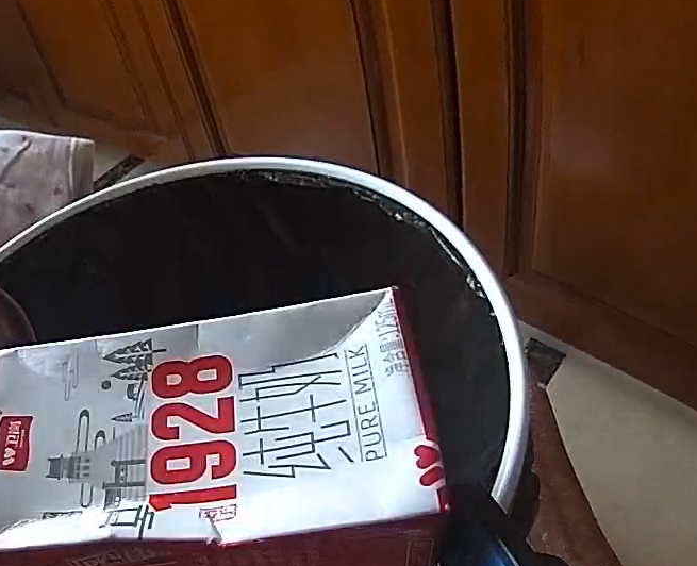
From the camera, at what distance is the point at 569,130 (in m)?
0.519

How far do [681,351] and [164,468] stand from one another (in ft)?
1.972

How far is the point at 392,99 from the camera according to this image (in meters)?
0.619

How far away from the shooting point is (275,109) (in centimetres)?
74.0

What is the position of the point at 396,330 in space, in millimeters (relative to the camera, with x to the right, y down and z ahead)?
(8, 8, 112)

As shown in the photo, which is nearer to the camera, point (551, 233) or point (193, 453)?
point (193, 453)

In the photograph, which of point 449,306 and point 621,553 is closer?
point 449,306

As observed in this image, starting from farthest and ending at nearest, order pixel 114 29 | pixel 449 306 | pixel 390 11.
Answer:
pixel 114 29
pixel 390 11
pixel 449 306

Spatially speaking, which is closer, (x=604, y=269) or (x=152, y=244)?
(x=152, y=244)

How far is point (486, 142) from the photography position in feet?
1.913

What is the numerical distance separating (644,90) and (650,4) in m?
0.070

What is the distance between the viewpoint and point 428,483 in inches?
3.75

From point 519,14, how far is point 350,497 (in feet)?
1.538

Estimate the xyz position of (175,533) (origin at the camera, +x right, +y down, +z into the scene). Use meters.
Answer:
(-0.025, 0.038, 0.090)

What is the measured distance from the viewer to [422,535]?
97mm

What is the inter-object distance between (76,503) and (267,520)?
3.1cm

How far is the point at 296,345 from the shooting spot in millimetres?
111

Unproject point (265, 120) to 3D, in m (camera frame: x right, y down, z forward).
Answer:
(-0.095, -0.195, 0.769)

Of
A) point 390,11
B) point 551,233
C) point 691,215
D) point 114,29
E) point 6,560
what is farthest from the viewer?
point 114,29

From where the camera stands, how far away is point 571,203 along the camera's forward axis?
567mm

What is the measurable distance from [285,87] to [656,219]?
0.413 meters

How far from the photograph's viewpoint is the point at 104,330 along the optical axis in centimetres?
24.1

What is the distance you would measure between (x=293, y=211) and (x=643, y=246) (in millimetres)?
423
